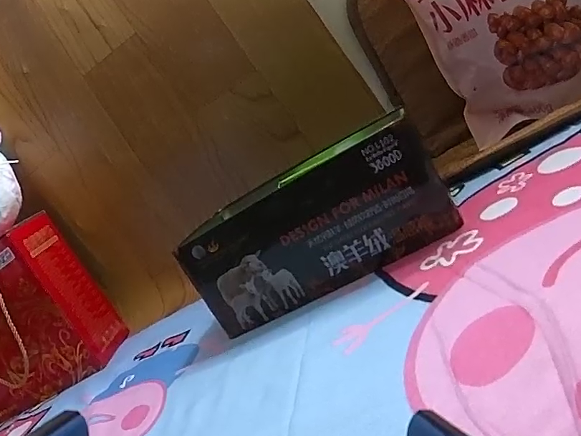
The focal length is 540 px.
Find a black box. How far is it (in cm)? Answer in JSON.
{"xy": [324, 254], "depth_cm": 36.9}
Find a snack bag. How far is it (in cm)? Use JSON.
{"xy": [503, 24], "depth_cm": 38.7}
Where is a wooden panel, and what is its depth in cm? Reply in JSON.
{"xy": [130, 67], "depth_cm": 56.2}
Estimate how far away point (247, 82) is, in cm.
54.8
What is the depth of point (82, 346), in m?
0.60
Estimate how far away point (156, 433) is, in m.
0.34
